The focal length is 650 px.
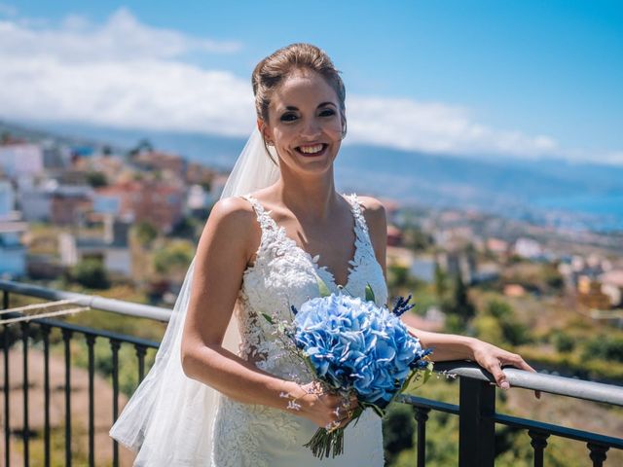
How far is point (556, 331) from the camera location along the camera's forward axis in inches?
2410

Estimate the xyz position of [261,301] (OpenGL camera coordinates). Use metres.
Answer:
(-0.13, -0.17, -1.65)

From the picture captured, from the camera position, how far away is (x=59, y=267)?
65438 millimetres

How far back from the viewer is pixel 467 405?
171cm

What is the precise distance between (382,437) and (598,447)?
57cm

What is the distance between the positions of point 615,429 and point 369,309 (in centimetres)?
3715

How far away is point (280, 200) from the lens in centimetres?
178

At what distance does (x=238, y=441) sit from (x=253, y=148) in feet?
2.78

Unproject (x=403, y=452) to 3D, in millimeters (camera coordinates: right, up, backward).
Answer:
(3101, -7401, -22078)

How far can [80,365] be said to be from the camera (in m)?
23.2

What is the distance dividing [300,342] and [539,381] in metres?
0.60

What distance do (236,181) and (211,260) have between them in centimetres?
48

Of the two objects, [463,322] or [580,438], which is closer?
[580,438]

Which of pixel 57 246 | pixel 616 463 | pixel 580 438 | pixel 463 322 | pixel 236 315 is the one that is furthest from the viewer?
pixel 57 246

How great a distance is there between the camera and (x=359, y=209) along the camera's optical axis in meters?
1.95

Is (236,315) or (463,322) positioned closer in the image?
(236,315)

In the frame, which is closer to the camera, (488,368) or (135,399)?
(488,368)

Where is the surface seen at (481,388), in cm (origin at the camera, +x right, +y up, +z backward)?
(44, -40, -170)

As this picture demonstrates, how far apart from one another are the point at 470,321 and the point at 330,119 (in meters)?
63.3

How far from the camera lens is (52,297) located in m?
2.63

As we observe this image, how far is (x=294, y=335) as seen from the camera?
137cm

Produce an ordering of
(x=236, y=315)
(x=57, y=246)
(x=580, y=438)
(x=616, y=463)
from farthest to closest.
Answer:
1. (x=57, y=246)
2. (x=616, y=463)
3. (x=236, y=315)
4. (x=580, y=438)

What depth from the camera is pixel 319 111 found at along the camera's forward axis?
1682 mm
